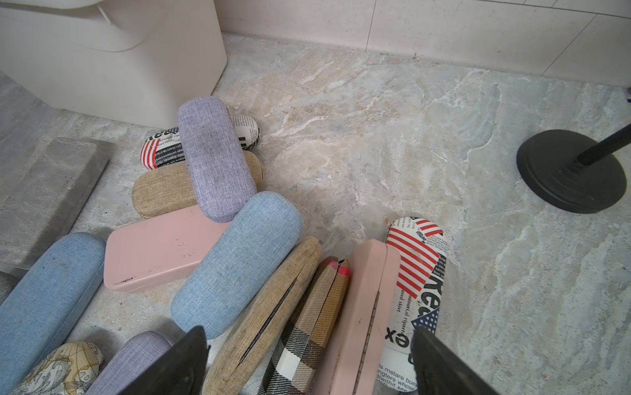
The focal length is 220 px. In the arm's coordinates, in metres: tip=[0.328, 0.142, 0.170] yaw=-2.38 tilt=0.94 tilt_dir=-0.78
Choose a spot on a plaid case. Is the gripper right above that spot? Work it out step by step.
Plaid case: pixel (307, 329)
Going straight down, the gripper lands at: (311, 334)
Offset right in the picture ~ -0.004 m
Offset up in the picture ~ 0.002 m
Picture right, in the arm's axes = (cos(yaw), sin(yaw)) = (cos(-2.38), sin(-2.38)) = (-0.724, -0.690)
Picture up, in the arm's axes = (-sin(yaw), cos(yaw)) = (0.690, -0.724)
Move = offset right * picture right + offset up * picture up = -0.004 * (-0.724, -0.690) + 0.002 * (0.690, -0.724) = (0.004, 0.001) m
New position = tip + move = (0.328, 0.142) + (0.004, 0.001) = (0.332, 0.143) m
Length of the move = sqrt(0.004**2 + 0.001**2) = 0.004 m
Lined up (within 0.02 m)? 0.004 < 0.02, so yes
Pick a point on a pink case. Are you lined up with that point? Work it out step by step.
Pink case: pixel (156, 250)
Going straight down, the gripper lands at: (311, 334)
Offset right in the picture ~ -0.174 m
Offset up in the picture ~ 0.076 m
Picture right, in the arm's axes = (cos(yaw), sin(yaw)) = (cos(-2.38), sin(-2.38)) = (-0.724, -0.690)
Picture up, in the arm's axes = (-sin(yaw), cos(yaw)) = (0.690, -0.724)
Move = offset right * picture right + offset up * picture up = -0.174 * (-0.724, -0.690) + 0.076 * (0.690, -0.724) = (0.178, 0.065) m
New position = tip + move = (0.328, 0.142) + (0.178, 0.065) = (0.506, 0.207) m
Length of the move = sqrt(0.178**2 + 0.065**2) = 0.189 m
Lined up (within 0.02 m)? 0.189 >= 0.02, so no
